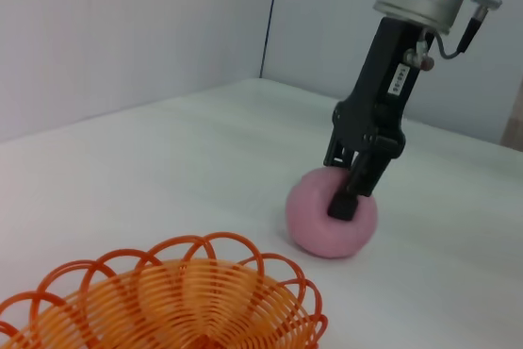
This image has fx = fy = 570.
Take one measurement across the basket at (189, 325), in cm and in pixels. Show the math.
Actual size: about 13.1 cm
Edges: (29, 316), (321, 313)
Size in the image = sqrt((321 - 29)^2 + (316 - 313)^2) = 292 px
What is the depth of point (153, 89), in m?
0.668
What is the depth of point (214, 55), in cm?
75.6
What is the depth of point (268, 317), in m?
0.303
